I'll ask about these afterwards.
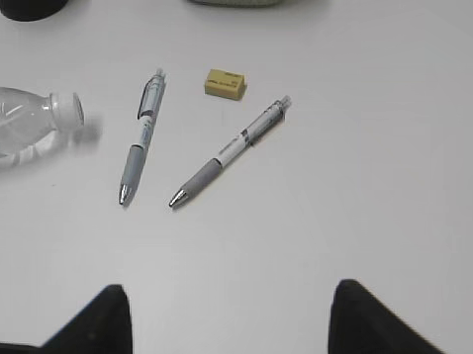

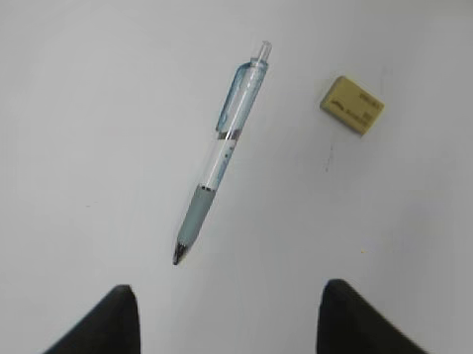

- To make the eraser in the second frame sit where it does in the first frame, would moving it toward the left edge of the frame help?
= yes
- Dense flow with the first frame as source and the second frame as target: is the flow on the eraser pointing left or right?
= right
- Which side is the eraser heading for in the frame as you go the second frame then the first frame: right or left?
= left
